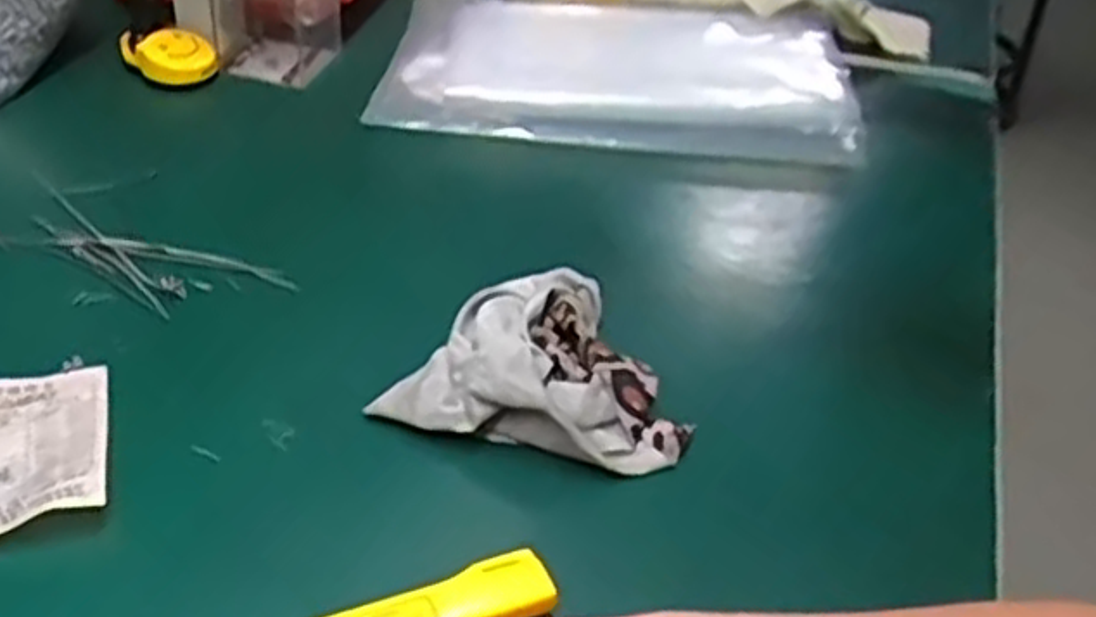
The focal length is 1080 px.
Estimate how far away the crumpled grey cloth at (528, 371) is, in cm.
42.1
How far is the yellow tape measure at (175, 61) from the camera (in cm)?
62.1
